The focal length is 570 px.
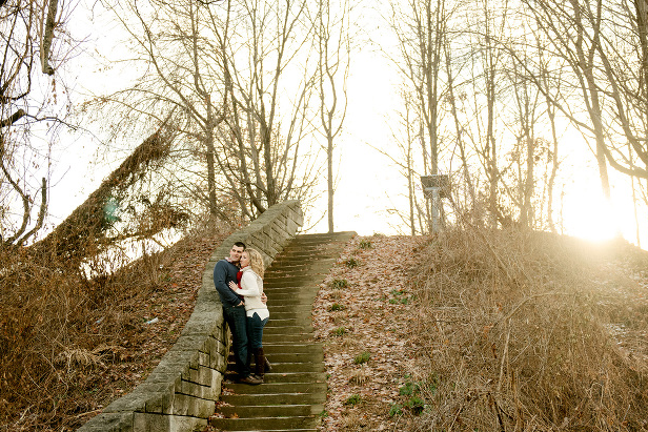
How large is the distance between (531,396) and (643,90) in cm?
774

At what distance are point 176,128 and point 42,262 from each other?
7.09 metres

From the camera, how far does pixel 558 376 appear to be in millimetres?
6169

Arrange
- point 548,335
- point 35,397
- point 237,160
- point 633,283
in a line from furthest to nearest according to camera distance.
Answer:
1. point 237,160
2. point 633,283
3. point 35,397
4. point 548,335

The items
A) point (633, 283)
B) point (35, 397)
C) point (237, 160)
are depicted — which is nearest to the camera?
point (35, 397)

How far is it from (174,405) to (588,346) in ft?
16.0

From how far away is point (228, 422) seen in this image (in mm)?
7359

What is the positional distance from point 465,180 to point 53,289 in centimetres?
744

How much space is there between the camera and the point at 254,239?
12.0 m

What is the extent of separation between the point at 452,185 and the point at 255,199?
7569 mm

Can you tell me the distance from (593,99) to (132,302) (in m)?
10.2

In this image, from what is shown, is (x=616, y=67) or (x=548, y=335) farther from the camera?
(x=616, y=67)

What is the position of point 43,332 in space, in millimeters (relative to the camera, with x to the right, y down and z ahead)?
(-3887, 1622, 8227)

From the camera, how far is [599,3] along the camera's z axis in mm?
10996

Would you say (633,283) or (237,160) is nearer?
(633,283)

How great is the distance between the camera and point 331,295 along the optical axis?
11.0 metres

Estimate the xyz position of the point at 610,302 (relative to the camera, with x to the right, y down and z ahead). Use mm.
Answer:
(4855, 1462, 9495)

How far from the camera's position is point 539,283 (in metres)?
8.91

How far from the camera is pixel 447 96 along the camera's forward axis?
18120mm

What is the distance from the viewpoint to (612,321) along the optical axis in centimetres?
906

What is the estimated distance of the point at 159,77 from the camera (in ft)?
51.5

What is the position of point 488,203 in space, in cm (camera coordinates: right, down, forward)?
(332, -25, 1141)

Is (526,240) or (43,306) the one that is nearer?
(43,306)
